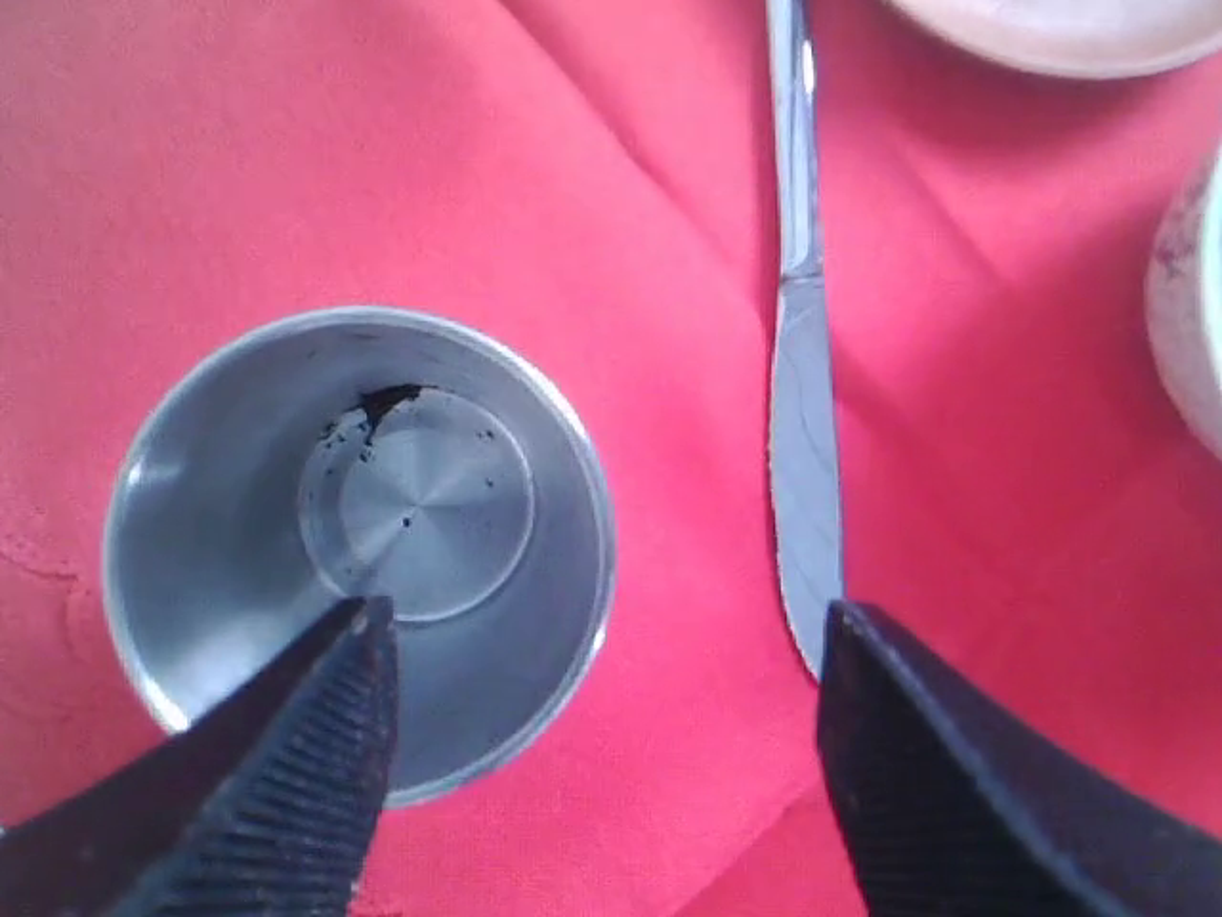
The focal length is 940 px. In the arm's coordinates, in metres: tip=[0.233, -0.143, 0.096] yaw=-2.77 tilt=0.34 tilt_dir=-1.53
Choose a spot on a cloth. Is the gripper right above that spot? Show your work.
Cloth: pixel (541, 172)
Going straight down, the gripper lands at: (595, 608)
Gap right in the image ≈ -0.005 m
Gap up in the image ≈ 0.087 m
Image right, in the arm's axes = (cos(yaw), sin(yaw)) = (cos(-2.77), sin(-2.77)) = (-0.932, -0.363)
Image up, in the arm's axes = (-sin(yaw), cos(yaw)) = (0.363, -0.932)
Move = gap right * image right + gap up * image up = -0.005 * (-0.932, -0.363) + 0.087 * (0.363, -0.932) = (0.036, -0.079) m
New position = tip + move = (0.233, -0.143) + (0.036, -0.079) = (0.269, -0.222) m
Distance to move = sqrt(0.036^2 + (-0.079)^2) = 0.087 m
Lined up (within 0.02 m)? 0.087 >= 0.02, so no
